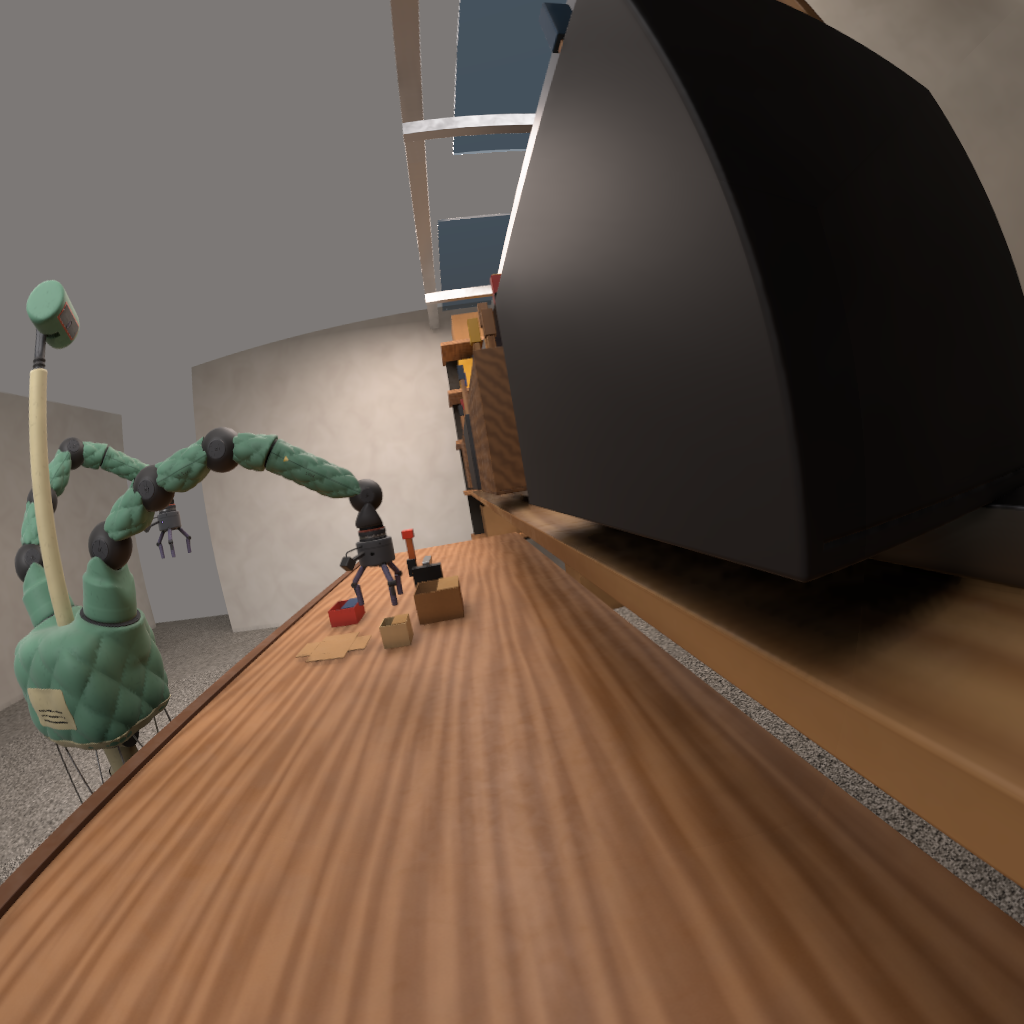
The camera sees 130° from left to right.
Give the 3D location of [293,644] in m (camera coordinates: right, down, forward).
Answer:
(-0.642, 0.389, 1.180)

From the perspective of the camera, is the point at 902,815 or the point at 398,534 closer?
the point at 902,815

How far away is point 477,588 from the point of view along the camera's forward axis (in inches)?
61.89

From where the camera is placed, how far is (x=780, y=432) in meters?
0.085

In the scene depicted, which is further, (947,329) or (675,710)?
(675,710)

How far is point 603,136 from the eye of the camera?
121 millimetres

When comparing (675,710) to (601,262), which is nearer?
(601,262)

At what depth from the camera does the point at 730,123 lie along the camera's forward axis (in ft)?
0.247

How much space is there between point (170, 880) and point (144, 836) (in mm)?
118

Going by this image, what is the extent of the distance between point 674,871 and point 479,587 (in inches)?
51.52

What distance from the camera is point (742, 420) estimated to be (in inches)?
3.85

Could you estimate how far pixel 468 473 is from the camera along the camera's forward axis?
2.317 meters

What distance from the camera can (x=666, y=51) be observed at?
0.072 m

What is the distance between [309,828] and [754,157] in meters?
0.661

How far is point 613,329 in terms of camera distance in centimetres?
16.3

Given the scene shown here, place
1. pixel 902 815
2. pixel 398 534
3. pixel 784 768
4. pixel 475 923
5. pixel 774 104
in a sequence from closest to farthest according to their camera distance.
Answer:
1. pixel 774 104
2. pixel 475 923
3. pixel 784 768
4. pixel 902 815
5. pixel 398 534

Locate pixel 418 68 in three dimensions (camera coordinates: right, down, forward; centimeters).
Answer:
(-37.7, -179.0, 116.1)

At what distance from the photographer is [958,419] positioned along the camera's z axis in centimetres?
9.0

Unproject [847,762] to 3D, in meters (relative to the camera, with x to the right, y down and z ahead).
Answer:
(0.083, 0.062, 0.078)

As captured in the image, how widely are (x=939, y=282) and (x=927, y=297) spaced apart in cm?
1.6

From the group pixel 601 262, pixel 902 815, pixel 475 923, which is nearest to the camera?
pixel 601 262

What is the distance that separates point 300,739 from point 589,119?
84.1 centimetres

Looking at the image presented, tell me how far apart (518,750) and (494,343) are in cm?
74.2
